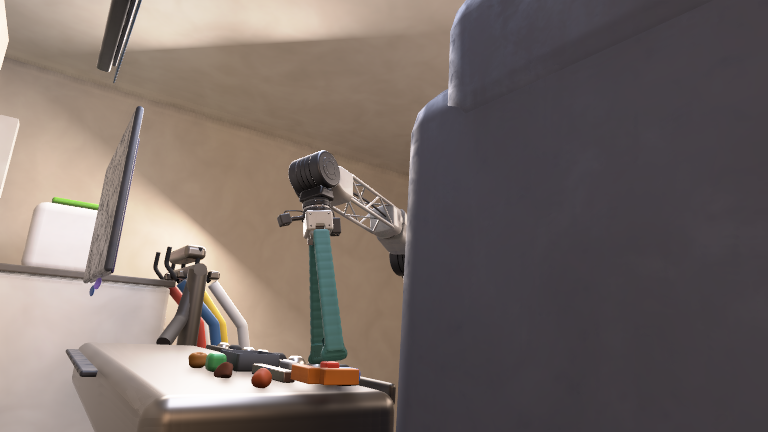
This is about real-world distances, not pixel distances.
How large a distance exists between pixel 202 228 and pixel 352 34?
95.52 inches

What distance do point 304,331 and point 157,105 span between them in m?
2.67

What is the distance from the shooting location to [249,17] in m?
3.18

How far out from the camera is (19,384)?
95.10 inches

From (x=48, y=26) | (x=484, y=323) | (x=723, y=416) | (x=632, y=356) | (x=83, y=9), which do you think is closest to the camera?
(x=723, y=416)

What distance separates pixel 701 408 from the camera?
0.49 m

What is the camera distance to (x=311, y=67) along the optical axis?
374.3 cm

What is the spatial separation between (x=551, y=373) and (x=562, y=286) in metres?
0.12

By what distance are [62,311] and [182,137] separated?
7.904 feet

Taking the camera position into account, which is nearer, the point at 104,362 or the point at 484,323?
the point at 484,323

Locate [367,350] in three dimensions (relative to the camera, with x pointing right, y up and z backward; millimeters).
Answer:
(-189, -1537, -5429)

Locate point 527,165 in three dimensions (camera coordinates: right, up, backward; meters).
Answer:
(0.221, 0.078, -0.732)

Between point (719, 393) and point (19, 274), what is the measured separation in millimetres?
3020

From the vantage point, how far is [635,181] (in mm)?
588

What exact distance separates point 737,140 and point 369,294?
518.4cm

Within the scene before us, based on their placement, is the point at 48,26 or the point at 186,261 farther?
the point at 48,26

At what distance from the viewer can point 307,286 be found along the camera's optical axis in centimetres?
511.9

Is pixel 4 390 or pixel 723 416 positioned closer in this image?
pixel 723 416

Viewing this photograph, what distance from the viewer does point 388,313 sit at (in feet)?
18.62

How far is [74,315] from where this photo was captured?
2.60 meters

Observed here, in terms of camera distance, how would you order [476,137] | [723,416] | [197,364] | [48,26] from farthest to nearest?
[48,26] → [197,364] → [476,137] → [723,416]

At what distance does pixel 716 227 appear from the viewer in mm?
506

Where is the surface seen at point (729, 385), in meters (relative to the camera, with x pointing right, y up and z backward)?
(0.343, -0.168, -0.471)
